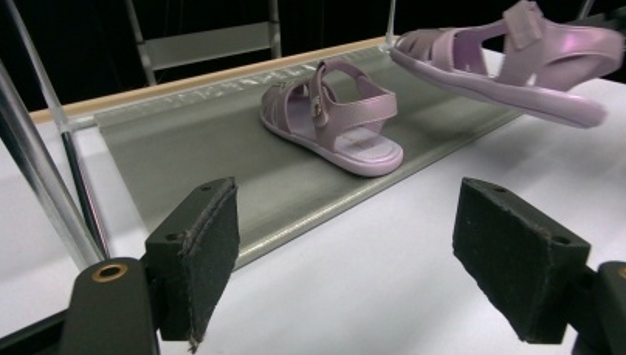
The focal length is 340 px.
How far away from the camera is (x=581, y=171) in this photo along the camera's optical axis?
284mm

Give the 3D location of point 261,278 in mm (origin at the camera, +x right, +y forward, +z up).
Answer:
(-31, 199, -60)

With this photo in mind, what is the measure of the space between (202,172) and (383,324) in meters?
0.186

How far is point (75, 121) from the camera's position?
0.344 metres

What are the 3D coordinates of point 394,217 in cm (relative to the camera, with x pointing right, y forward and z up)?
(5.8, 23.9, -2.9)

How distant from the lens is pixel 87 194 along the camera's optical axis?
253mm

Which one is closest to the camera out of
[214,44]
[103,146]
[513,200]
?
[513,200]

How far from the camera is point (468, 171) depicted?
11.20 inches

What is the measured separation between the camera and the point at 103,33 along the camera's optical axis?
132.5 centimetres

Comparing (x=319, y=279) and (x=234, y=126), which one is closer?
(x=319, y=279)

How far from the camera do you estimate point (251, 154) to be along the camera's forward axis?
0.304 m

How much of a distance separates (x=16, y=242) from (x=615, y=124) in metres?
0.539

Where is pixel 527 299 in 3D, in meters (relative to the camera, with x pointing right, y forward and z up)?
(0.047, 0.072, -0.027)

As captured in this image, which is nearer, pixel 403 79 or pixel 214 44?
pixel 403 79

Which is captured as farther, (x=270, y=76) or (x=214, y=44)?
(x=214, y=44)

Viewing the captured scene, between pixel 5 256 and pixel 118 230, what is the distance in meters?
0.065

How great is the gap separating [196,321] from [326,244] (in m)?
0.152

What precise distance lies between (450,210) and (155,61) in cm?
181.3

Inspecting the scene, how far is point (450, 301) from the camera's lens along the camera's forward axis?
0.185 meters

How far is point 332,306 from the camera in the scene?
0.602 ft

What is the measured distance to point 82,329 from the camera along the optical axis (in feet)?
0.166

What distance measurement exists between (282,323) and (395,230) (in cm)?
9.9

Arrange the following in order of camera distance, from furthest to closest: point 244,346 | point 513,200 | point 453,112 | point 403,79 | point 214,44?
1. point 214,44
2. point 403,79
3. point 453,112
4. point 244,346
5. point 513,200
